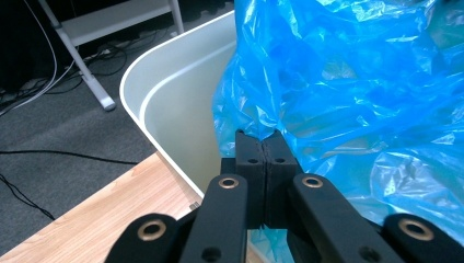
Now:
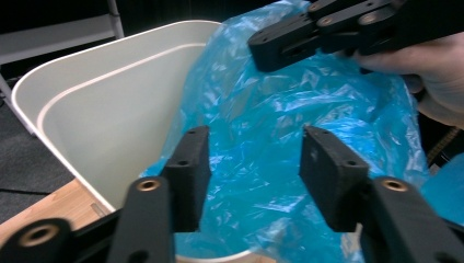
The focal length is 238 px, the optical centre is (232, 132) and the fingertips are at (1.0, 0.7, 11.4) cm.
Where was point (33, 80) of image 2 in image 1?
[134, 73]
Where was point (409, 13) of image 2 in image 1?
out of view
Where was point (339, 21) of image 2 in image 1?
out of view
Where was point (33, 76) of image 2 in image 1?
[134, 69]
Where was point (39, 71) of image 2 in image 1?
[138, 64]
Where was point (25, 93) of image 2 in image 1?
[129, 86]
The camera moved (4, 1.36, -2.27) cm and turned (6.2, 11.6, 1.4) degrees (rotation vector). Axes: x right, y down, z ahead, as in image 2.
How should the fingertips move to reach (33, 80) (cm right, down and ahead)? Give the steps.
Same point in image 1: (134, 73)
Lens distortion: small
With the camera's turn undone = (134, 73) rotated by (-6.2, -11.6, -1.4) degrees = (73, 98)
Parallax in x = 73 - 33 = 40 px
Pixels from centre = 73 - 232 = -159 px
Depth = (focal length × move right - pixels from centre × move ahead) / parallax = (238 × 4 - (-159) × (-2.27)) / 40 = (952 - 360.93) / 40 = 591.07 / 40 = 14.8 cm
Right of the camera = (x - centre x) × depth / focal length = (33 - 232) × 14.8 / 238 = -12.4 cm
Down from the camera = (y - centre y) × depth / focal length = (80 - 132) × 14.8 / 238 = -3.2 cm
Offset = (right, down, depth) - fingertips = (-12.4, -3.2, 14.8) - (1.0, 0.7, 11.4) = (-13.4, -3.9, 3.4) cm
Would closing now pinch that exact spot? no
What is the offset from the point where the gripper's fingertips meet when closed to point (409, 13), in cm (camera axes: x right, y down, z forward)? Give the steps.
Same point in image 1: out of view, so can't triangulate
Depth ≈ 11.7 cm
Right of the camera = (x - centre x) × depth / focal length = (409 - 232) × 11.7 / 238 = 8.7 cm
Down from the camera = (y - centre y) × depth / focal length = (13 - 132) × 11.7 / 238 = -5.8 cm
Offset = (right, down, depth) - fingertips = (8.7, -5.8, 11.7) - (1.0, 0.7, 11.4) = (7.7, -6.5, 0.3) cm
Would closing now pinch that exact spot? no
